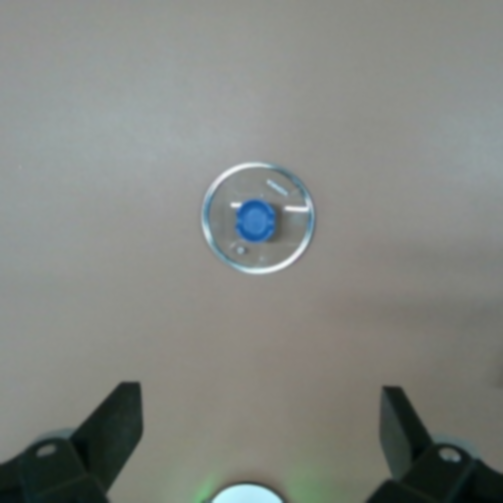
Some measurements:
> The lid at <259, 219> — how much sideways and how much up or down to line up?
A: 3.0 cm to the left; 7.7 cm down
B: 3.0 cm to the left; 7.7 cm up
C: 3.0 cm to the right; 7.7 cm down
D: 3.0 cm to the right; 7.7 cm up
B: 3.0 cm to the left; 7.7 cm up
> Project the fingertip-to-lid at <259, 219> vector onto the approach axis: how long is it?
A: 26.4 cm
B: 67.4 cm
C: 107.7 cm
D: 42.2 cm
D: 42.2 cm
